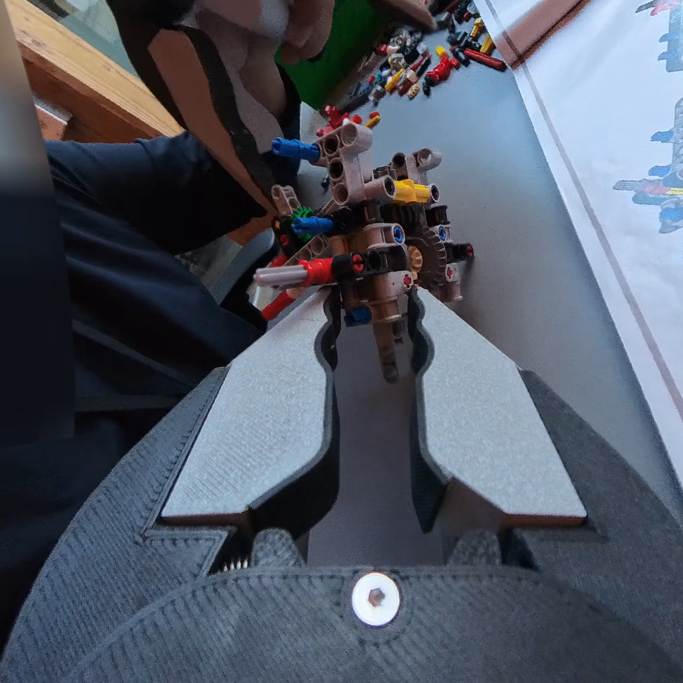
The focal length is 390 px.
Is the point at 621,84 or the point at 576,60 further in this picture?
the point at 576,60

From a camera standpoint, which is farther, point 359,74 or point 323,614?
point 359,74

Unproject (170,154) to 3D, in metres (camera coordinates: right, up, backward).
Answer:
(-0.191, 0.214, -0.460)

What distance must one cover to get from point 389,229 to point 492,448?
8.4 centimetres

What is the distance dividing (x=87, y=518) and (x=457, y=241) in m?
0.198

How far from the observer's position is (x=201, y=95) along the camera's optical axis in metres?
0.189

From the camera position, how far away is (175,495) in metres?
0.070

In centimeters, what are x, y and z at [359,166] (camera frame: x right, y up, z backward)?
(0.7, 5.9, -13.1)

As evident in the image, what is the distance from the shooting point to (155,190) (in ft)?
1.499

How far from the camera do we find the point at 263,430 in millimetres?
80

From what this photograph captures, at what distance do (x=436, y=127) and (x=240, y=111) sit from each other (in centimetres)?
15.0

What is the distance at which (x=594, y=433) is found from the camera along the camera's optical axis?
7.5 cm

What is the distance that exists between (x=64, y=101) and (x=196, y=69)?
981 mm

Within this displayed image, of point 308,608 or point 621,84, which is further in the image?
point 621,84

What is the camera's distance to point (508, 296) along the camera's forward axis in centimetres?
17.0

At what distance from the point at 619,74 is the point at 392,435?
0.639 feet

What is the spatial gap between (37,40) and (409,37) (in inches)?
34.43

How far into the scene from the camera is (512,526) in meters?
0.062

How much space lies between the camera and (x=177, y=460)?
0.076 meters

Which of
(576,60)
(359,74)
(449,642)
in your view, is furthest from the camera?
(359,74)

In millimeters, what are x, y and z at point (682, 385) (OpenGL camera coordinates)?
(97, -12, -105)

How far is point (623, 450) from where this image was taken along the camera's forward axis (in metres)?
0.113

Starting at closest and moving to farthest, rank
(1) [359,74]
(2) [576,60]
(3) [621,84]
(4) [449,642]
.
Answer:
(4) [449,642], (3) [621,84], (2) [576,60], (1) [359,74]
